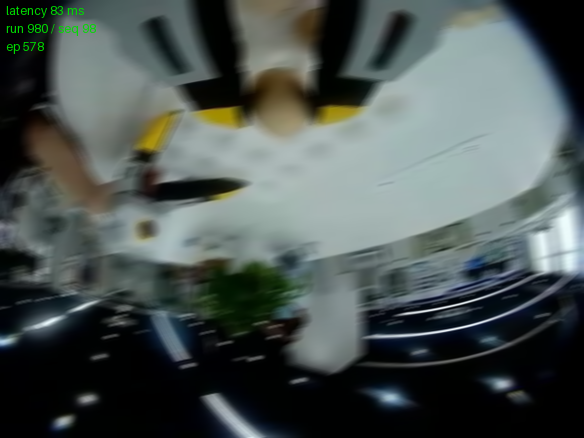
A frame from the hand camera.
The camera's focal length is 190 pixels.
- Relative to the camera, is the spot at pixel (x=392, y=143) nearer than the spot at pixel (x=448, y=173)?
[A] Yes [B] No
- [A]
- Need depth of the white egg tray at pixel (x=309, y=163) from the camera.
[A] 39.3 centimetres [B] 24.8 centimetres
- [B]
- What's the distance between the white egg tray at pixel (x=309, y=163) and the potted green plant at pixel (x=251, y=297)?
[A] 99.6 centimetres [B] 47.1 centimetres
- [B]
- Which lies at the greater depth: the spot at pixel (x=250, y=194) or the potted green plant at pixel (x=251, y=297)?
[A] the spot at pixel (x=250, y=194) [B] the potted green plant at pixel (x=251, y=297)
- [B]
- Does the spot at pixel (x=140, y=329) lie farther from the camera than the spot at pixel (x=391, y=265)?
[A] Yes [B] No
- [A]
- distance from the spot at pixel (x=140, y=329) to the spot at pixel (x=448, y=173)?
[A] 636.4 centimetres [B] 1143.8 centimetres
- [A]
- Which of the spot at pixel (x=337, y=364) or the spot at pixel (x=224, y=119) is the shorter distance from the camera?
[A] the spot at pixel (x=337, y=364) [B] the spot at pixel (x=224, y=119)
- [B]
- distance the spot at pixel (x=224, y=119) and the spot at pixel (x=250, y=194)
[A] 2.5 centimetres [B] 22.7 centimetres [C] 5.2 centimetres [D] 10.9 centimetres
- [B]
